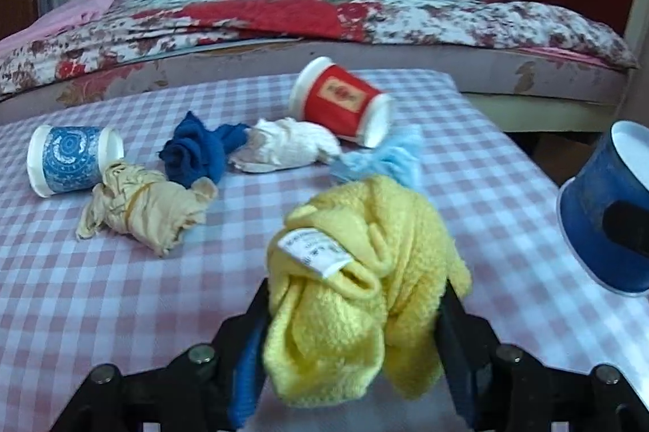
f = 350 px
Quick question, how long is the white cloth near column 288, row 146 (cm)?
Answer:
8.4 cm.
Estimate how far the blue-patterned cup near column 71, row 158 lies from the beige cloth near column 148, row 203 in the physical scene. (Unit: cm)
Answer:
11.2 cm.
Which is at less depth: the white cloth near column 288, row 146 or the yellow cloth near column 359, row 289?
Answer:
The yellow cloth.
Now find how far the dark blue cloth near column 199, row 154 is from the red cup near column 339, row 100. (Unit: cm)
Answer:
12.9 cm.
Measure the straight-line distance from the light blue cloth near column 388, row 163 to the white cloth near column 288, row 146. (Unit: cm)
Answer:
8.1 cm.
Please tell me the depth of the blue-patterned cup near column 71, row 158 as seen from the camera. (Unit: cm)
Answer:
22.6 cm.
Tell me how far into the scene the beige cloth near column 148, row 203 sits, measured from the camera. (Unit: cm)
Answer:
20.5 cm.
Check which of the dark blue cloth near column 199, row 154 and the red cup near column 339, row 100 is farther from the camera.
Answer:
The red cup.
